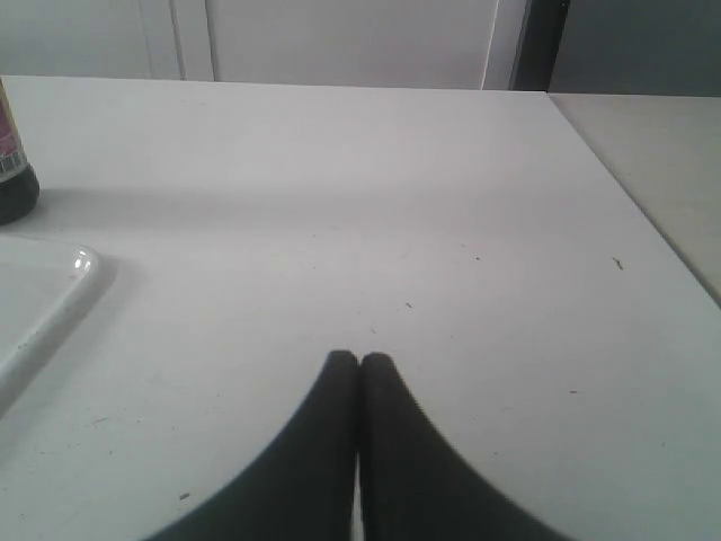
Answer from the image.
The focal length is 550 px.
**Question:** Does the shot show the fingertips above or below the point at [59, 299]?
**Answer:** below

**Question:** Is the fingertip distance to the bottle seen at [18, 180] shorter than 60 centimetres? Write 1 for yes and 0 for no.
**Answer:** 1

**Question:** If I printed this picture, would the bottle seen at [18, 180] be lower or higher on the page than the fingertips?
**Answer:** higher

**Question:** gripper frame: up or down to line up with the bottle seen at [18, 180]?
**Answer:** down

